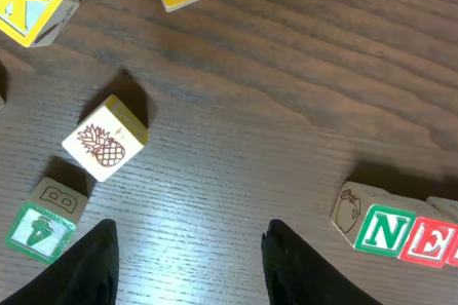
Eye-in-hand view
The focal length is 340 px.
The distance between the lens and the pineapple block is 16.4 centimetres.
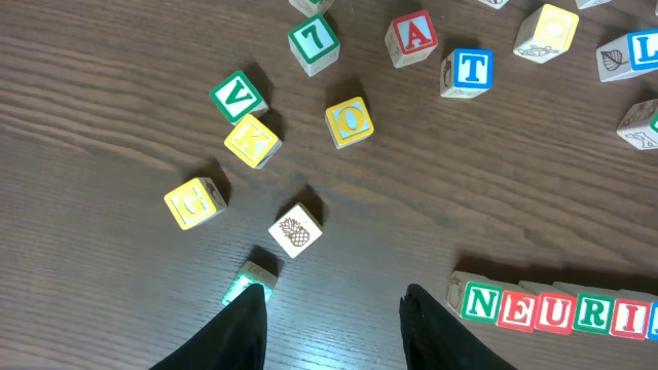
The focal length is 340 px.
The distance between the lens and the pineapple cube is 25.2 centimetres.
